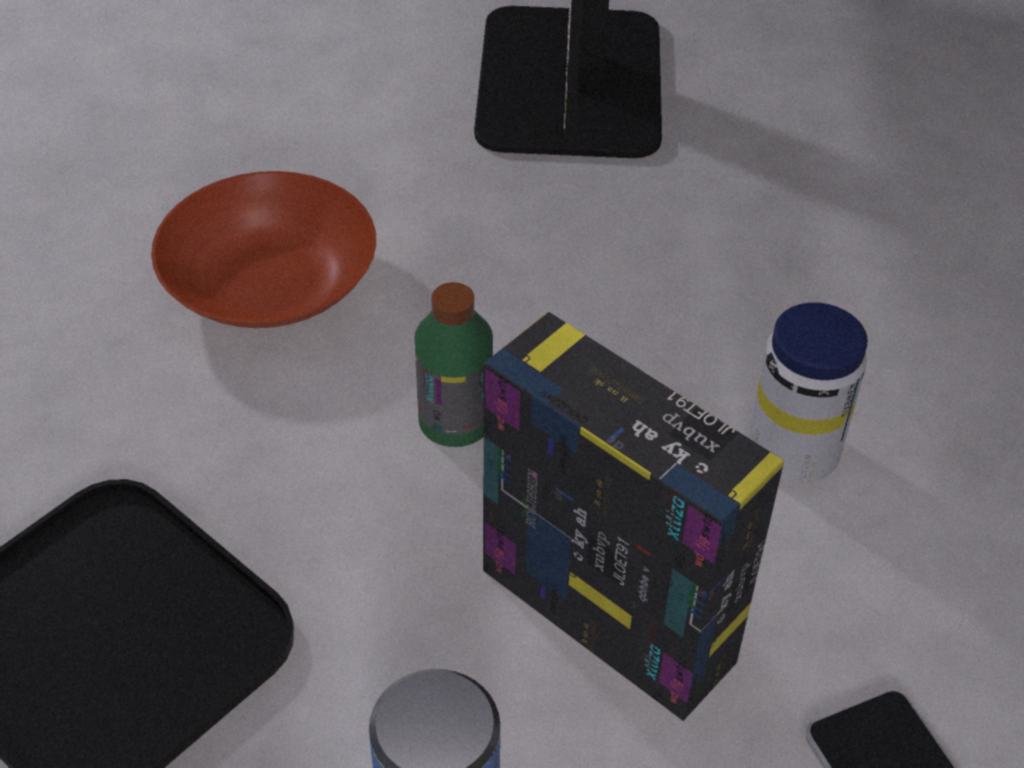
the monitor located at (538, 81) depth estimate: 140.8 centimeters
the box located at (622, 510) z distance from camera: 87.5 centimeters
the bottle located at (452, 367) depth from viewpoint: 105.7 centimeters
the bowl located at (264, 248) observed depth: 125.8 centimeters
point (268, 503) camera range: 108.4 centimeters
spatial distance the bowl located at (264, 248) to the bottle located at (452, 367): 27.9 centimeters
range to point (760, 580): 104.5 centimeters
